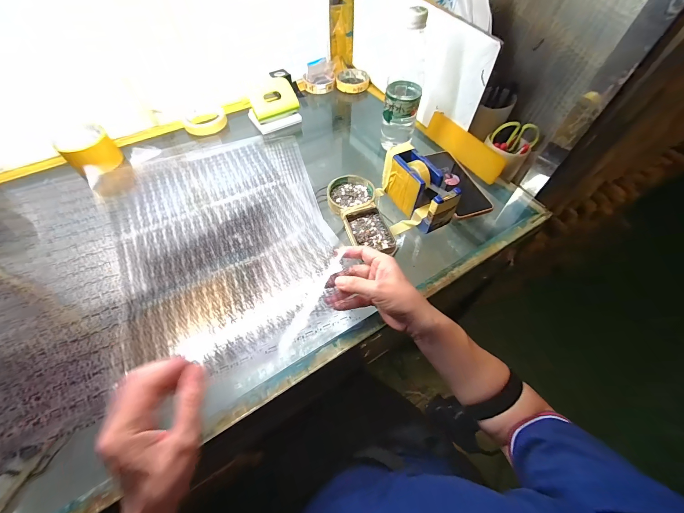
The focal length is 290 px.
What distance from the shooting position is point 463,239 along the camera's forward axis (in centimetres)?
69.0

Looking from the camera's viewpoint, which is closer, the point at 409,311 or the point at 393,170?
the point at 409,311

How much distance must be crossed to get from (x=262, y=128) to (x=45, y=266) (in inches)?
17.93

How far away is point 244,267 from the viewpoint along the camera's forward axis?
44.3cm

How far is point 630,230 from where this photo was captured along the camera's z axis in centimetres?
104.1

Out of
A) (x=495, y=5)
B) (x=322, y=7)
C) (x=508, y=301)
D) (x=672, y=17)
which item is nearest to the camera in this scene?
(x=672, y=17)

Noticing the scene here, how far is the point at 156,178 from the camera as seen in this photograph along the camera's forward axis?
55.7 cm

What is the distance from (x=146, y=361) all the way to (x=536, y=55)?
0.800 metres

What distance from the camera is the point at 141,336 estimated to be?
38.3 cm

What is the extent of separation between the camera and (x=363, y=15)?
685 millimetres

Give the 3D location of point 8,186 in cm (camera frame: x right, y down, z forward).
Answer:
(-63.5, -13.3, 54.9)

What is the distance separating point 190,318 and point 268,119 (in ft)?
1.509

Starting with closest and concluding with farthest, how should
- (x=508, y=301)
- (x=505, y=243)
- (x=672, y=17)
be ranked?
(x=672, y=17) < (x=505, y=243) < (x=508, y=301)

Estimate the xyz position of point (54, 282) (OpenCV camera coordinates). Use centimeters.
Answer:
(-43.0, 3.9, 43.2)

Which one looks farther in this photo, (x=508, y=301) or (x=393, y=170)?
(x=508, y=301)

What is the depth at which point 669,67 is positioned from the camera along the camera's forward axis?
1.214ft

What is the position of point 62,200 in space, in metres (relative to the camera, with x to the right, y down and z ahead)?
(-0.512, -0.103, 0.528)

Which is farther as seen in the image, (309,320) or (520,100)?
(520,100)

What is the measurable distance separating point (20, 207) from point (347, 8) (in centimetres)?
80.9

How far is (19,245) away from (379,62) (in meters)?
0.821

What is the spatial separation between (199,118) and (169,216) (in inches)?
11.34

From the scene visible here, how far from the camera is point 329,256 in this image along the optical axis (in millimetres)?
395

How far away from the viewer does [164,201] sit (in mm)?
524
